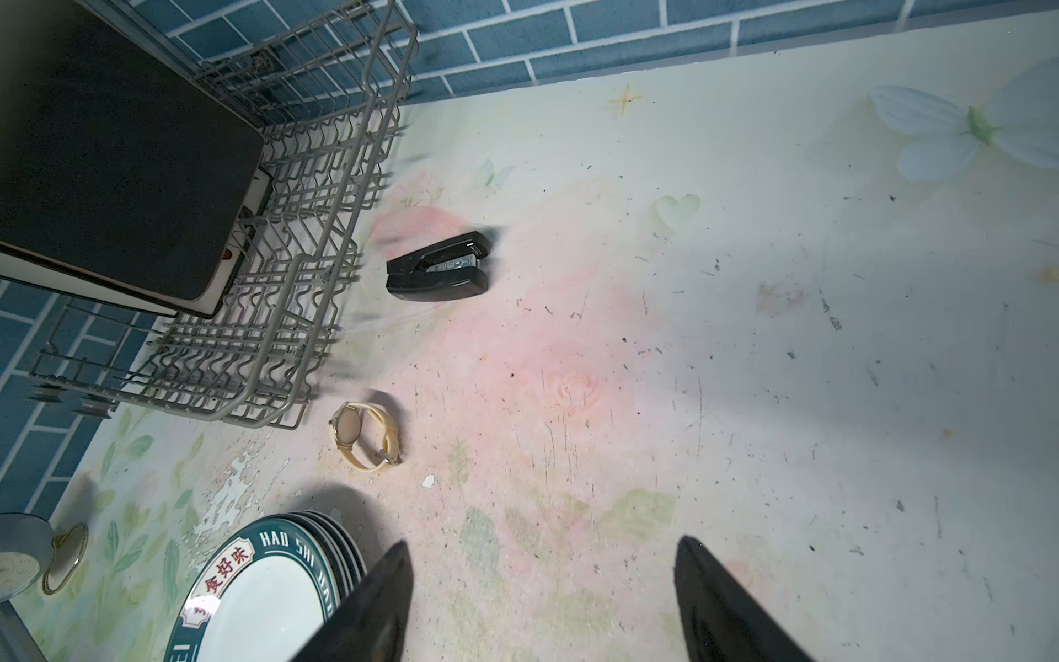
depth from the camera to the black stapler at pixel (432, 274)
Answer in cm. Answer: 34.2 cm
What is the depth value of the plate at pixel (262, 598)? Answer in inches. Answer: 12.4 in
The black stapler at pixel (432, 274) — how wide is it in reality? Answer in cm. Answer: 5.1 cm
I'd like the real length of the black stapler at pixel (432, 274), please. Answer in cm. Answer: 9.3 cm
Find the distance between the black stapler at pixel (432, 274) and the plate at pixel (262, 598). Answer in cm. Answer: 29.5 cm
